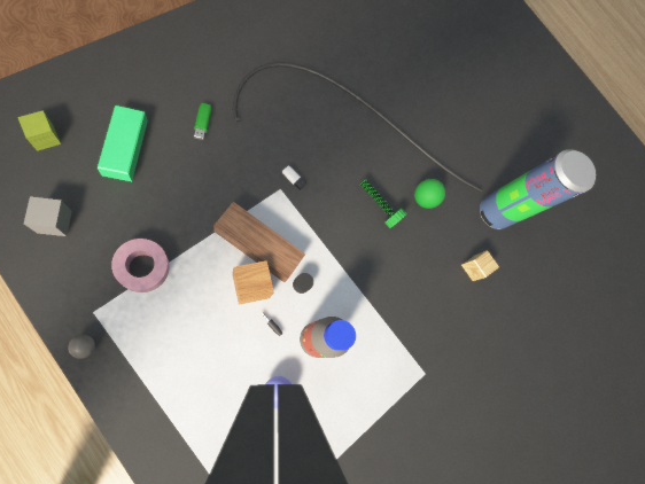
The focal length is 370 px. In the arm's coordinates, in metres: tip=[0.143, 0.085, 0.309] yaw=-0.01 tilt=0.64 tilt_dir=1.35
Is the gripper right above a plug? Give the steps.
Plug: pixel (272, 325)
Spot straight below the gripper: (231, 367)
Error right in the picture ≈ 0.049 m
Error up in the picture ≈ 0.048 m
Picture right, in the arm's axes = (cos(yaw), sin(yaw)) = (cos(-0.01), sin(-0.01)) = (1.000, -0.010)
Picture up, in the arm's axes = (-sin(yaw), cos(yaw)) = (0.010, 1.000)
Move = error right * picture right + error up * picture up = 0.049 * (1.000, -0.010) + 0.048 * (0.010, 1.000) = (0.049, 0.048) m
New position = tip + move = (0.143, 0.085) + (0.049, 0.048) = (0.192, 0.133) m
Length of the move = sqrt(0.049^2 + 0.048^2) = 0.069 m
Lined up (within 0.02 m)? 0.069 >= 0.02, so no
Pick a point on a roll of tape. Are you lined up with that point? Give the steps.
Roll of tape: pixel (132, 252)
Spot straight below the gripper: (231, 367)
Error right in the picture ≈ -0.116 m
Error up in the picture ≈ 0.130 m
Picture right, in the arm's axes = (cos(yaw), sin(yaw)) = (cos(-0.01), sin(-0.01)) = (1.000, -0.010)
Picture up, in the arm's axes = (-sin(yaw), cos(yaw)) = (0.010, 1.000)
Move = error right * picture right + error up * picture up = -0.116 * (1.000, -0.010) + 0.130 * (0.010, 1.000) = (-0.115, 0.131) m
New position = tip + move = (0.143, 0.085) + (-0.115, 0.131) = (0.028, 0.216) m
Length of the move = sqrt((-0.115)^2 + 0.131^2) = 0.174 m
Lined up (within 0.02 m)? 0.174 >= 0.02, so no
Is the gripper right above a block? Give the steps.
Block: pixel (258, 241)
Spot straight below the gripper: (231, 367)
Error right in the picture ≈ 0.030 m
Error up in the picture ≈ 0.148 m
Picture right, in the arm's axes = (cos(yaw), sin(yaw)) = (cos(-0.01), sin(-0.01)) = (1.000, -0.010)
Picture up, in the arm's axes = (-sin(yaw), cos(yaw)) = (0.010, 1.000)
Move = error right * picture right + error up * picture up = 0.030 * (1.000, -0.010) + 0.148 * (0.010, 1.000) = (0.031, 0.148) m
New position = tip + move = (0.143, 0.085) + (0.031, 0.148) = (0.174, 0.233) m
Length of the move = sqrt(0.031^2 + 0.148^2) = 0.151 m
Lined up (within 0.02 m)? 0.151 >= 0.02, so no
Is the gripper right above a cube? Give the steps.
Cube: pixel (253, 282)
Spot straight below the gripper: (231, 367)
Error right in the picture ≈ 0.021 m
Error up in the picture ≈ 0.094 m
Picture right, in the arm's axes = (cos(yaw), sin(yaw)) = (cos(-0.01), sin(-0.01)) = (1.000, -0.010)
Picture up, in the arm's axes = (-sin(yaw), cos(yaw)) = (0.010, 1.000)
Move = error right * picture right + error up * picture up = 0.021 * (1.000, -0.010) + 0.094 * (0.010, 1.000) = (0.022, 0.094) m
New position = tip + move = (0.143, 0.085) + (0.022, 0.094) = (0.165, 0.179) m
Length of the move = sqrt(0.022^2 + 0.094^2) = 0.097 m
Lined up (within 0.02 m)? 0.097 >= 0.02, so no
